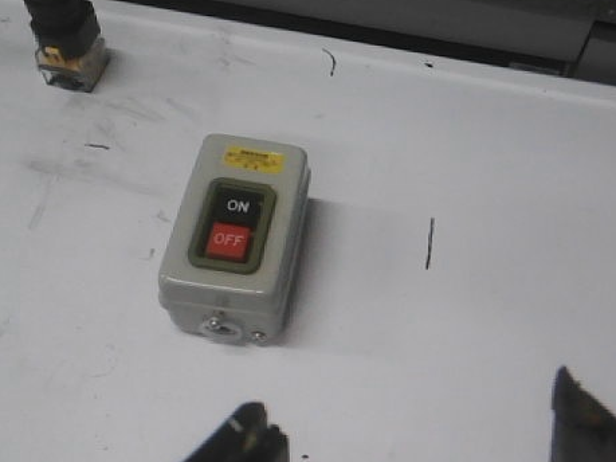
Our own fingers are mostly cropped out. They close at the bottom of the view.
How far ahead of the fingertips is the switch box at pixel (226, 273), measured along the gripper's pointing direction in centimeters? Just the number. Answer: 18.8
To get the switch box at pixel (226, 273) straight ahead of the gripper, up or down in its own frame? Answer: down
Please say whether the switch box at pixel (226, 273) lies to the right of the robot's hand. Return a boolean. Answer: false
